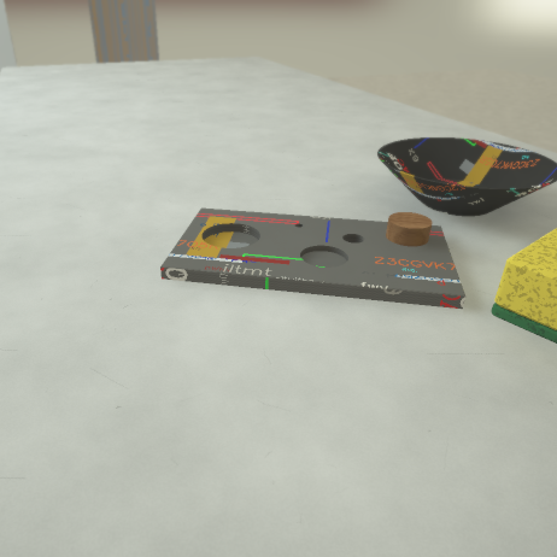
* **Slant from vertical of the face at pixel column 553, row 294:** 0°
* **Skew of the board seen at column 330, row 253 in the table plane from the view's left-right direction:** 7°
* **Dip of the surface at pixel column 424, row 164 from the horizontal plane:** 42°
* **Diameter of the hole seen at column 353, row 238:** 1.4 centimetres
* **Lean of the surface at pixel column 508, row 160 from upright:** 48°
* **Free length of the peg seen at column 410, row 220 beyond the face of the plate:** 1.2 centimetres
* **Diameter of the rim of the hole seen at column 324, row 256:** 2.9 centimetres
